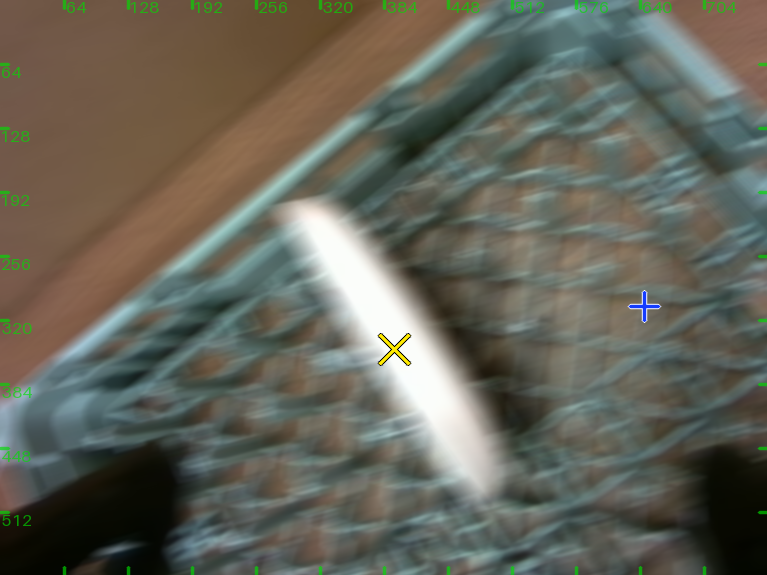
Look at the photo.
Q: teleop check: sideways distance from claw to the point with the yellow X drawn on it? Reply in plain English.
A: Just about 0.7 inches to the left.
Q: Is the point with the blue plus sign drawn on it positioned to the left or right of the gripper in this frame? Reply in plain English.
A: right
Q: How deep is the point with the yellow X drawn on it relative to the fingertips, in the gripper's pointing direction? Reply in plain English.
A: Estimated 3.9 inches.
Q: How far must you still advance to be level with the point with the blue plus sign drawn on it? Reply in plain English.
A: 9.7 inches ahead.
